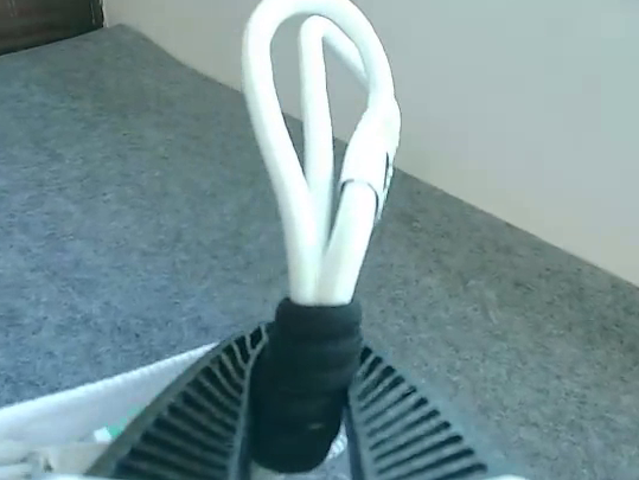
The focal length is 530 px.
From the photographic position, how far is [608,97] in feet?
1.427

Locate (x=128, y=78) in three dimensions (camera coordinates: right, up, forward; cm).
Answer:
(-23.8, 20.2, 68.1)

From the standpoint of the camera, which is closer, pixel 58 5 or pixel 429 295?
pixel 429 295

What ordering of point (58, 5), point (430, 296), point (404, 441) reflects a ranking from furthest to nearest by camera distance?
point (58, 5)
point (430, 296)
point (404, 441)

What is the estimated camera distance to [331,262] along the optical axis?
10.5 cm

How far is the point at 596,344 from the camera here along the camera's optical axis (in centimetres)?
43.5

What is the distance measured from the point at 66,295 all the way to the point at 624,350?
1.460 feet

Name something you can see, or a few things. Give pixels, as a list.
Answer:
- pouch (52,428)
- white pull cord (313,120)

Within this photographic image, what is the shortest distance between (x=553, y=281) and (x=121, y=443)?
0.470 metres

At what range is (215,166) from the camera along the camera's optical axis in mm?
568

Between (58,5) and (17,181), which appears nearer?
(17,181)

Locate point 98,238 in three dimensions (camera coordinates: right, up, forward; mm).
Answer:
(-188, 1, 470)

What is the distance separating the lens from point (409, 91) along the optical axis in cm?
54.6

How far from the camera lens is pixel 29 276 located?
1.413 ft

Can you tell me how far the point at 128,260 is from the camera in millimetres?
453

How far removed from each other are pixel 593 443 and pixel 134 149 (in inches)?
19.57

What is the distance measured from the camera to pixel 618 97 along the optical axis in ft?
1.410

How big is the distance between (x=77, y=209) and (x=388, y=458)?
473 mm
